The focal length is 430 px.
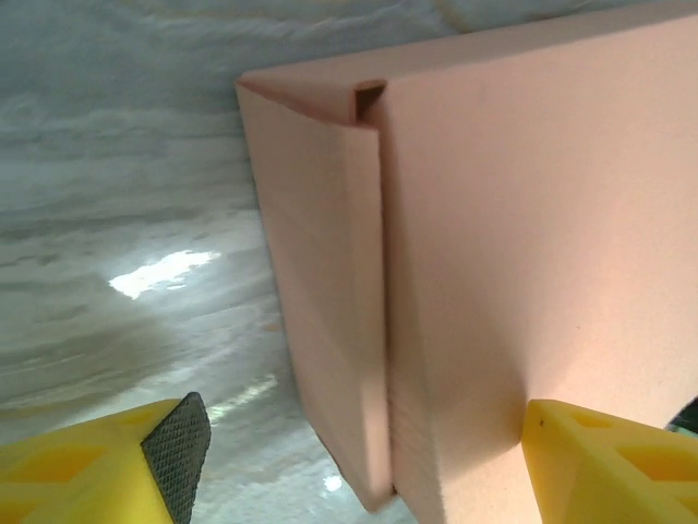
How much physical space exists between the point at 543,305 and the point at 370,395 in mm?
39

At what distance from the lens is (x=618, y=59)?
0.08 meters

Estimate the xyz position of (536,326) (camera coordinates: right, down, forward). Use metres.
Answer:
(0.037, 0.013, 0.087)

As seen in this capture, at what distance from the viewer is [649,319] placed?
0.12 m

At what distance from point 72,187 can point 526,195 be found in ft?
0.26

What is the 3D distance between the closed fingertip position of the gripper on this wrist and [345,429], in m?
0.008

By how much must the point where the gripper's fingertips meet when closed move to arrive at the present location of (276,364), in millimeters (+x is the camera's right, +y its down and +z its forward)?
(-24, -6, 30)

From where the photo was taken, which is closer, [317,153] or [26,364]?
[317,153]

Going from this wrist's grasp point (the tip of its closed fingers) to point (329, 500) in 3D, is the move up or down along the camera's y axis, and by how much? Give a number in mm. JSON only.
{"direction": "down", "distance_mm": 61}

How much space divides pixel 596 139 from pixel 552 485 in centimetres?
6.6

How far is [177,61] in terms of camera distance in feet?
0.25

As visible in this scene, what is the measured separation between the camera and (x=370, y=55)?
0.09 meters

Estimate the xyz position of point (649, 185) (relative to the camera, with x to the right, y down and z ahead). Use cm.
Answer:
(6.8, -1.8, 9.8)

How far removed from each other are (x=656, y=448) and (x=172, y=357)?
0.10 meters

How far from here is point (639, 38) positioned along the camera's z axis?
8.1 cm

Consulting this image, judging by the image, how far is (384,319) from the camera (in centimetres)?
7.3

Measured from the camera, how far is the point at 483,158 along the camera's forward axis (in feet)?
0.22

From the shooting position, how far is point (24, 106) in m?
0.07

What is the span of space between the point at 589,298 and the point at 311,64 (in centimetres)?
7.8

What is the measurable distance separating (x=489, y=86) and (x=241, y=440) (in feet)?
0.38

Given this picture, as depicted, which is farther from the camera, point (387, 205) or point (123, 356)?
point (123, 356)

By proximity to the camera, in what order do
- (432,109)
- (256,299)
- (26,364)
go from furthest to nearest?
(256,299) > (26,364) > (432,109)

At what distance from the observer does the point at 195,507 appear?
0.13 meters

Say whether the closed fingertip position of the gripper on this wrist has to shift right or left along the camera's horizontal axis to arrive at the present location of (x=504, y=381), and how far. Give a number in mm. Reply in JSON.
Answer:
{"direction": "right", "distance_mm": 29}

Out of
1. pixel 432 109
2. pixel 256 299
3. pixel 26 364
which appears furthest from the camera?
pixel 256 299

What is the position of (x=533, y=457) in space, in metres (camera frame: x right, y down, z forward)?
(0.037, 0.040, 0.087)

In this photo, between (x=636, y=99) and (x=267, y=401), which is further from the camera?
(x=267, y=401)
